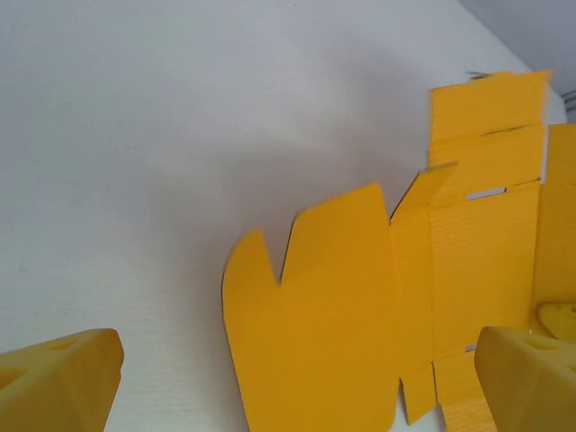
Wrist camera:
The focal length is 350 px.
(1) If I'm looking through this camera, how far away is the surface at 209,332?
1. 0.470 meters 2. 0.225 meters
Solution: 2.
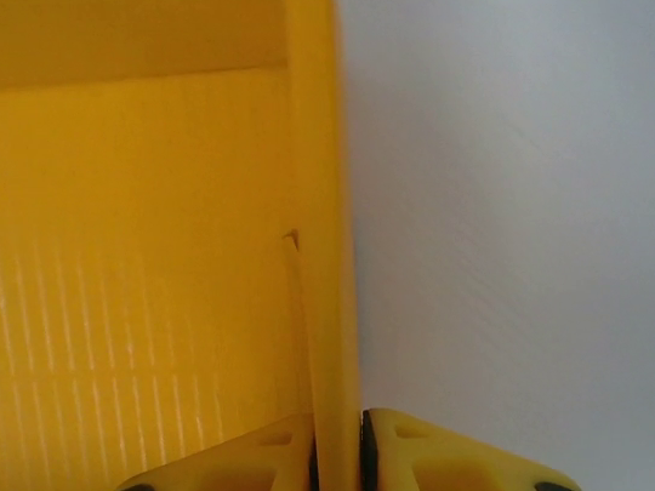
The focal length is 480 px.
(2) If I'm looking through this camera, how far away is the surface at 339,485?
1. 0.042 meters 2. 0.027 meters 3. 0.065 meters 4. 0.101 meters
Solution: 3.
